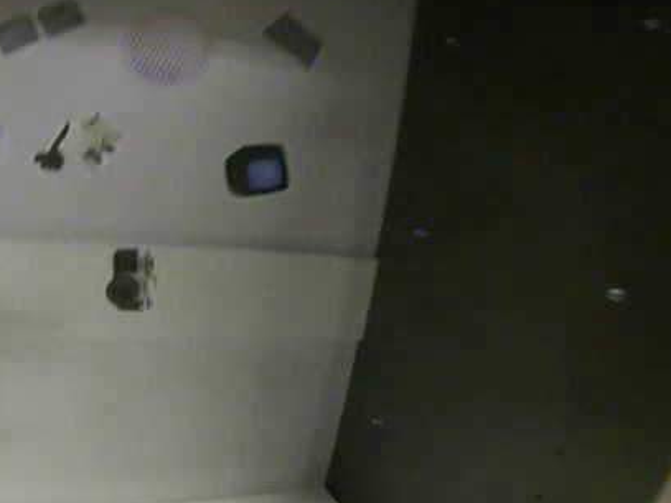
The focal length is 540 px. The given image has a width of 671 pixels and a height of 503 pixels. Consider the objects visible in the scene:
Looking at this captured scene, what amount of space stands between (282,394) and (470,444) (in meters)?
0.17

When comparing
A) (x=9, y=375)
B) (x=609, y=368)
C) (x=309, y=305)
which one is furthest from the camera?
(x=309, y=305)

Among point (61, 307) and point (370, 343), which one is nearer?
point (61, 307)

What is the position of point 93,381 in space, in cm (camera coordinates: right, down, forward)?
(-17.0, 10.0, 33.1)

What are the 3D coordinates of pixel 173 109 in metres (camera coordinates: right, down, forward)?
(-0.104, -0.111, 0.332)

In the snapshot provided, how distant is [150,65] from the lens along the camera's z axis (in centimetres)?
31.8

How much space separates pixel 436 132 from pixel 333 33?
0.11 metres

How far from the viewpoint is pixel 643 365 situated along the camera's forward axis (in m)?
0.21

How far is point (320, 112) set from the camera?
1.249 feet

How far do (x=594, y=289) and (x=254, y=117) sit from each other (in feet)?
0.82

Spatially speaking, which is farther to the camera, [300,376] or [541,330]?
[300,376]

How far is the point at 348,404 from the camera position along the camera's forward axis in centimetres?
43.6

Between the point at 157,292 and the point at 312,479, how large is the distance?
0.25 metres

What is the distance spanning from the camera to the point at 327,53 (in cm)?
37.2

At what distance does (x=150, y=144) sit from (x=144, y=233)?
0.07 metres

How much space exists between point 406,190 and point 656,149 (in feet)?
0.68

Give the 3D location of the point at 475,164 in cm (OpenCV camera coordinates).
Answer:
(9.2, -6.7, 33.6)

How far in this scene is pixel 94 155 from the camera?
313mm

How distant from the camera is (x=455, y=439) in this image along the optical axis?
1.048 feet

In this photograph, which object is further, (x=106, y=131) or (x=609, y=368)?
(x=106, y=131)

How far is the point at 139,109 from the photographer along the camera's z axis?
0.32 metres

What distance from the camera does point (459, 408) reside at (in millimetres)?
322

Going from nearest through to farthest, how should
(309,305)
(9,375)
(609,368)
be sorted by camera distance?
(609,368) < (9,375) < (309,305)
